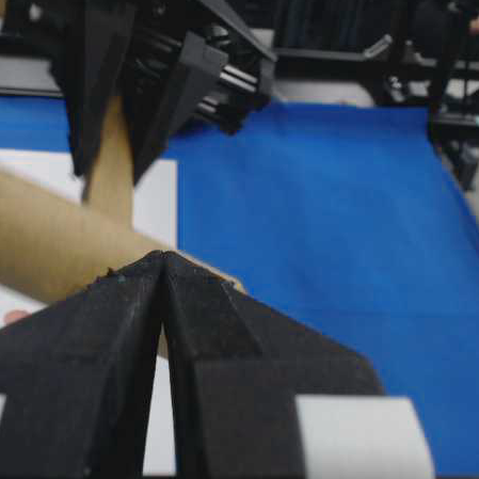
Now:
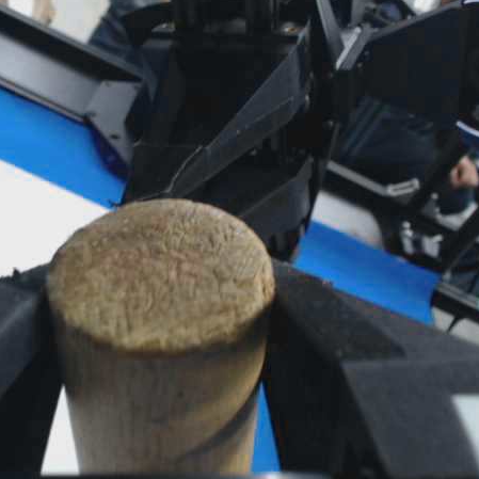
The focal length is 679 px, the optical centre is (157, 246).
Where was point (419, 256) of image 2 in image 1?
[409, 100]
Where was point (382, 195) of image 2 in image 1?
[361, 61]
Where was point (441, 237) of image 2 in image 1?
[430, 79]
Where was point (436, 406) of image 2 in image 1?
on the gripper
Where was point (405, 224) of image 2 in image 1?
[392, 79]
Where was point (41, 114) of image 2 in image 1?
[31, 103]
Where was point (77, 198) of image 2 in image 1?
hidden
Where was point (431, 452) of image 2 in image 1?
on the gripper
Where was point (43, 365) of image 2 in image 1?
on the gripper
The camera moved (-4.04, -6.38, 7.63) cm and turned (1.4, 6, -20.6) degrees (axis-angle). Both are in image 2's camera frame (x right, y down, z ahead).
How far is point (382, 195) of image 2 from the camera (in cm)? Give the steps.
Same point in image 1: (361, 61)
Lens distortion: small
Without the rotation = (361, 61) rotated by (-1.4, -6, 20.6) degrees = (333, 152)
Parallax in x = 333 - 382 = -49 px
Pixels from centre = 333 - 157 = 176 px
Depth = (focal length * move right - pixels from centre * move ahead) / parallax = (679 * (-4.04) - 176 * 7.63) / (-49) = (-2743.16 - 1342.88) / (-49) = -4086.04 / (-49) = 83.4 cm
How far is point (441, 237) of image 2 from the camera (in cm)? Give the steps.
Same point in image 1: (430, 79)
Lens distortion: small
Without the rotation = (430, 79) rotated by (-1.4, -6, 20.6) degrees = (387, 192)
Parallax in x = 387 - 441 = -54 px
Pixels from centre = 387 - 157 = 230 px
Depth = (focal length * move right - pixels from centre * move ahead) / parallax = (679 * (-4.04) - 230 * 7.63) / (-54) = (-2743.16 - 1754.9) / (-54) = -4498.06 / (-54) = 83.3 cm
